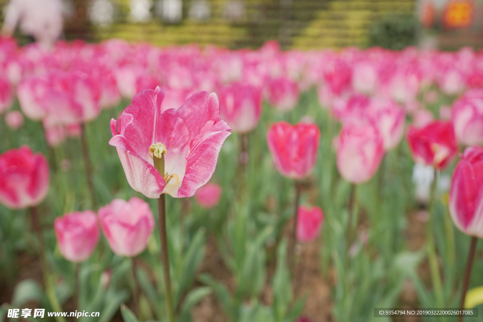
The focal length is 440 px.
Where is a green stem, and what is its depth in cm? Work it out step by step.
Position in the image: (88, 165)
Edge pixels: (82, 123), (94, 208)
Size in pixels = sqrt((94 - 82)**2 + (208 - 123)**2) = 86 px
True size ~ 11.7 cm
Depth = focal length * true size / size in pixels = 440 * 11.7 / 86 = 59.9 cm
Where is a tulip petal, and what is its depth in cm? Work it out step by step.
Position in the image: (138, 169)
Edge pixels: (113, 136), (159, 196)
Size in pixels = sqrt((159 - 113)**2 + (196 - 136)**2) = 76 px
True size ~ 5.3 cm
Depth = focal length * true size / size in pixels = 440 * 5.3 / 76 = 30.7 cm
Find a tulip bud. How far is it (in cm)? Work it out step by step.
Position in the image: (127, 225)
Edge pixels: (123, 200), (132, 256)
Size in pixels = sqrt((132 - 123)**2 + (256 - 200)**2) = 57 px
True size ~ 5.6 cm
Depth = focal length * true size / size in pixels = 440 * 5.6 / 57 = 43.2 cm
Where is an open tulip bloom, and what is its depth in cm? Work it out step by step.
Position in the image: (178, 139)
Edge pixels: (120, 156), (229, 127)
Size in pixels = sqrt((229 - 120)**2 + (156 - 127)**2) = 113 px
True size ~ 8.1 cm
Depth = focal length * true size / size in pixels = 440 * 8.1 / 113 = 31.5 cm
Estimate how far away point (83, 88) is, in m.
0.575
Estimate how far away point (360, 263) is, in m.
0.578
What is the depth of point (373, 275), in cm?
57.6
